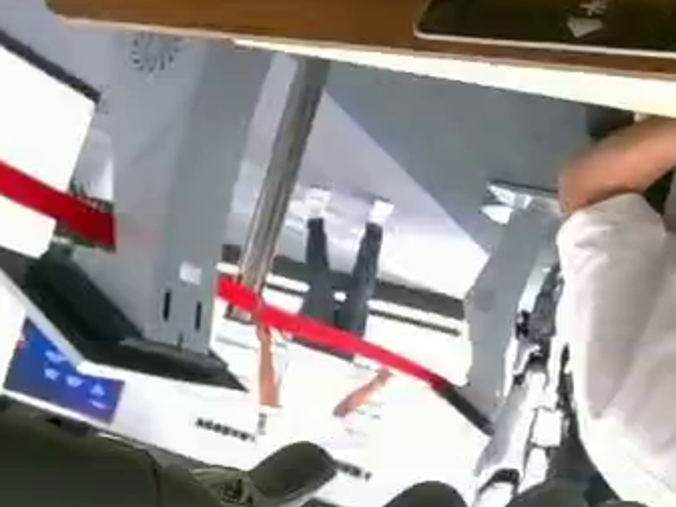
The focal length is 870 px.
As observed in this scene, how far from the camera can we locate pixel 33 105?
12.893 ft

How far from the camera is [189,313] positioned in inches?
58.59

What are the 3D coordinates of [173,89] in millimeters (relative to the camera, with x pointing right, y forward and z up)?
(-265, 1471, 269)

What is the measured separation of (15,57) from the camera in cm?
380.3

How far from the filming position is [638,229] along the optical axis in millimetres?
918

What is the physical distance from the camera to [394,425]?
24.342 feet

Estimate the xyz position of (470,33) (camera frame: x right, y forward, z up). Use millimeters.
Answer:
(20, 132, 34)

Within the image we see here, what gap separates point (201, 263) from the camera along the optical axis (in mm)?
1509

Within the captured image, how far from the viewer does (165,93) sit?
1477 millimetres

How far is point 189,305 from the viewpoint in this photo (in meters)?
1.488

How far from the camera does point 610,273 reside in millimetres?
915
